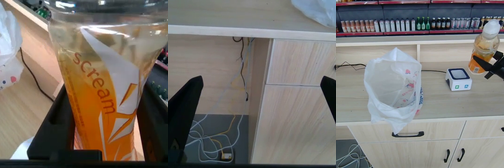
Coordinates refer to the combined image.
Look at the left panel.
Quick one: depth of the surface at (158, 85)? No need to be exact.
1761 mm
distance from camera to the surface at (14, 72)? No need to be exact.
380 mm
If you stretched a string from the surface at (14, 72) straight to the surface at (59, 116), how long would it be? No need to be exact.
333 mm
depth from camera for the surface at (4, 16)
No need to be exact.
307 mm
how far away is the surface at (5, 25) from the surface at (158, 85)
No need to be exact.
1793 mm
